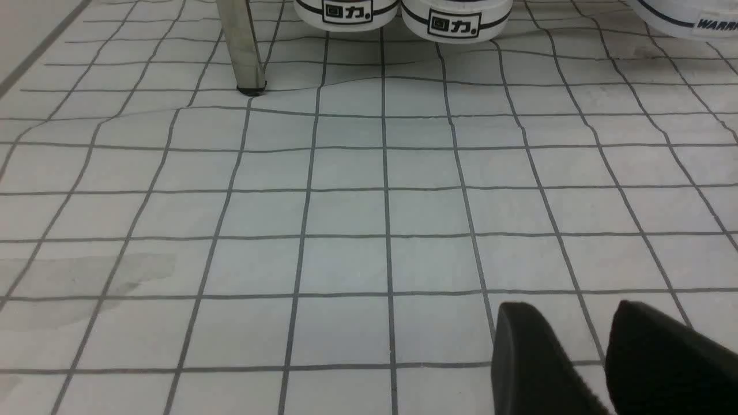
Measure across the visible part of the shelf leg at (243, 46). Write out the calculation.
Actual size: about 2.1 cm
Opposite edges: (228, 50), (257, 43)
Apparent size = sqrt((257 - 228)^2 + (50 - 43)^2) = 30 px
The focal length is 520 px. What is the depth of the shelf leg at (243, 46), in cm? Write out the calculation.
Depth = focal length * actual size / apparent size = 520 * 2.1 / 30 = 36.4 cm
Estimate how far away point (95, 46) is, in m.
0.443
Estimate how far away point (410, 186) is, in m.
0.322
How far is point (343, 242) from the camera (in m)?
0.289
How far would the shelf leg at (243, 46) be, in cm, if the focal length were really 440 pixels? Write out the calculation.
Depth = focal length * actual size / apparent size = 440 * 2.1 / 30 = 30.8 cm
